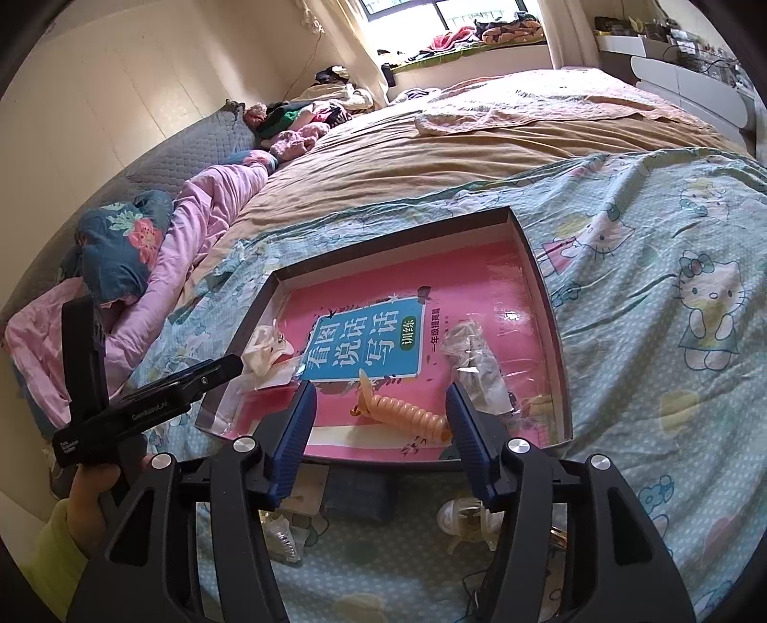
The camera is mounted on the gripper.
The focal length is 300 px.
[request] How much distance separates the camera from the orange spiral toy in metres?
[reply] 0.179 m
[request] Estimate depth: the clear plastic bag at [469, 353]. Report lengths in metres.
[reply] 0.174 m
